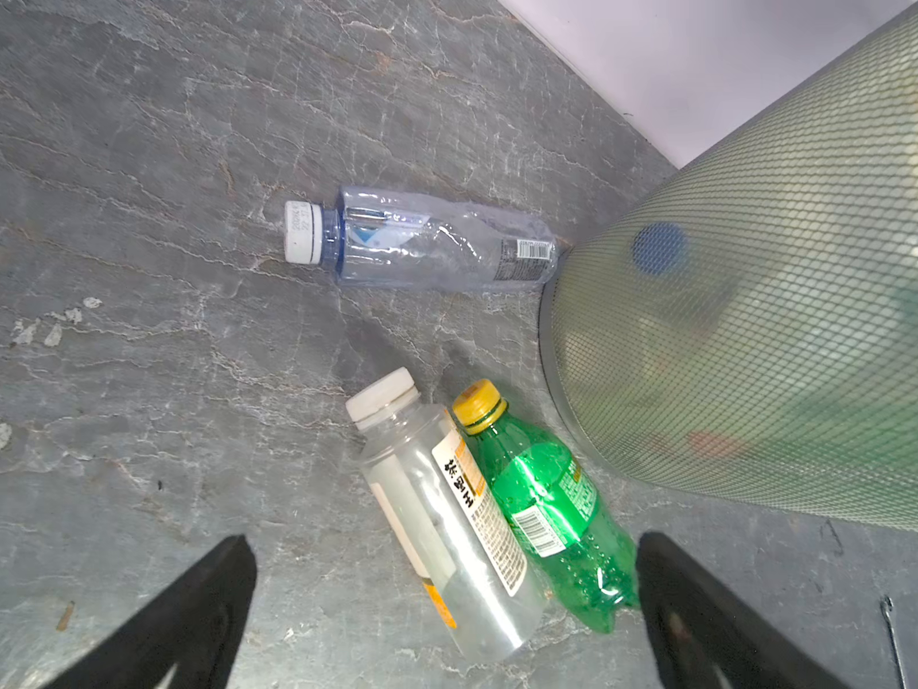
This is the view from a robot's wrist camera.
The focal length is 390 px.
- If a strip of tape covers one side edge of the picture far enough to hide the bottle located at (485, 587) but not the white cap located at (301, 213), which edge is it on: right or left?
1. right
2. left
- 1.
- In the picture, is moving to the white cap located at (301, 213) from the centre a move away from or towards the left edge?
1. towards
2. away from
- 1.
